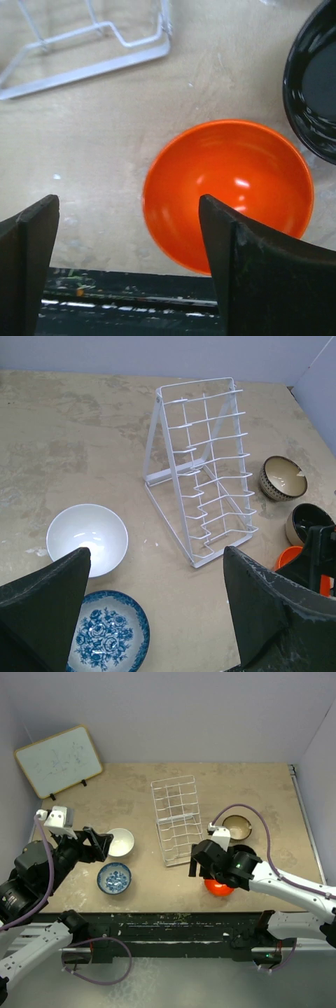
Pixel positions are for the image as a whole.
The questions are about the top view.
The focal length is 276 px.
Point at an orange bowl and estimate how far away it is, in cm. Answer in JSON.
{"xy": [228, 192], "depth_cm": 21.8}
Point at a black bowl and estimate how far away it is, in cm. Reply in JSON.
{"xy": [322, 77], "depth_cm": 19.6}
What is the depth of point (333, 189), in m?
0.226
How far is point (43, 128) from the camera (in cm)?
24.9
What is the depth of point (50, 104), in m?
0.243
